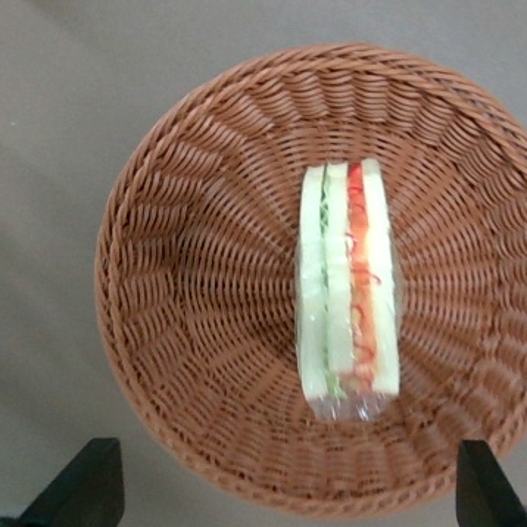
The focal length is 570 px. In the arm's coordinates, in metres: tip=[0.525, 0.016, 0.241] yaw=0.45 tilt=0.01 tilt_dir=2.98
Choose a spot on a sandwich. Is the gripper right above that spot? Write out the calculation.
Sandwich: at (346, 290)
Spot straight below the gripper: (314, 325)
Gap right in the picture ≈ 0.017 m
Gap up in the picture ≈ 0.016 m
Picture right, in the arm's axes = (cos(yaw), sin(yaw)) = (cos(0.45), sin(0.45)) = (0.900, 0.435)
Picture up, in the arm's axes = (-sin(yaw), cos(yaw)) = (-0.435, 0.900)
Move = gap right * picture right + gap up * picture up = 0.017 * (0.900, 0.435) + 0.016 * (-0.435, 0.900) = (0.008, 0.022) m
Target = tip + move = (0.525, 0.016) + (0.008, 0.022) = (0.533, 0.038) m
Distance to move = sqrt(0.008^2 + 0.022^2) = 0.023 m
Lined up (within 0.02 m)? 0.023 >= 0.02, so no
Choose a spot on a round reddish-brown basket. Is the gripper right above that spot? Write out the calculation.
Round reddish-brown basket: at (195, 200)
Spot straight below the gripper: (314, 325)
Gap right in the picture ≈ -0.081 m
Gap up in the picture ≈ 0.062 m
Picture right, in the arm's axes = (cos(yaw), sin(yaw)) = (cos(0.45), sin(0.45)) = (0.900, 0.435)
Picture up, in the arm's axes = (-sin(yaw), cos(yaw)) = (-0.435, 0.900)
Move = gap right * picture right + gap up * picture up = -0.081 * (0.900, 0.435) + 0.062 * (-0.435, 0.900) = (-0.100, 0.021) m
Target = tip + move = (0.525, 0.016) + (-0.100, 0.021) = (0.425, 0.037) m
Distance to move = sqrt((-0.100)^2 + 0.021^2) = 0.102 m
Lined up (within 0.02 m)? 0.102 >= 0.02, so no
